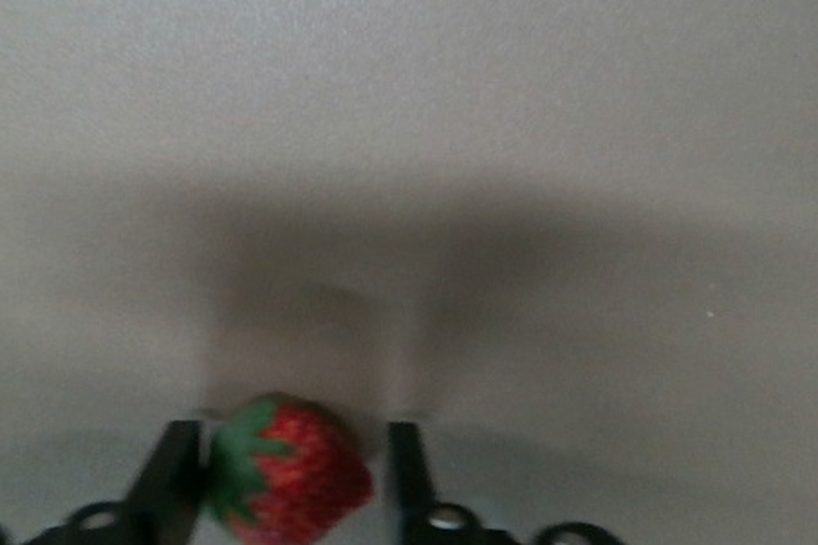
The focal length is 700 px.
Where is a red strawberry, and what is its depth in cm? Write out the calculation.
Pixel: (288, 470)
Endpoints: (235, 415), (327, 531)
Span in pixels = √((327 - 235)² + (531 - 415)²) = 148 px
Actual span ≈ 3.1 cm
Distance from the camera = focal length × actual span / span in pixels = 700 × 3.1 / 148 = 14.7 cm
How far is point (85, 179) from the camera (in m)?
0.15
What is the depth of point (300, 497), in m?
0.14
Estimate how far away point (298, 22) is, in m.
0.15
